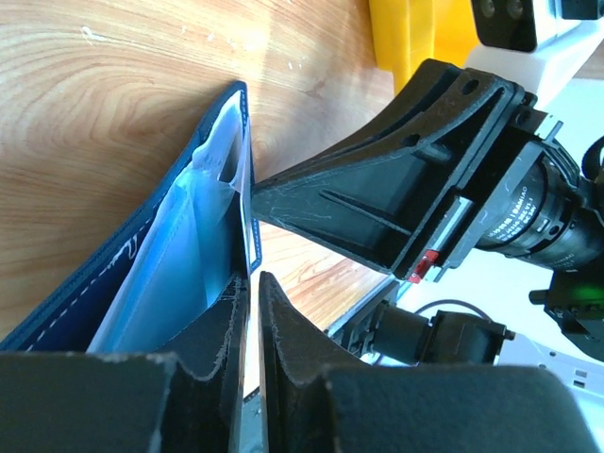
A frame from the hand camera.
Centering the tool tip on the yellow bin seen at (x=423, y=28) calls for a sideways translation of 103 mm right.
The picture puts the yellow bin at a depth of 248 mm.
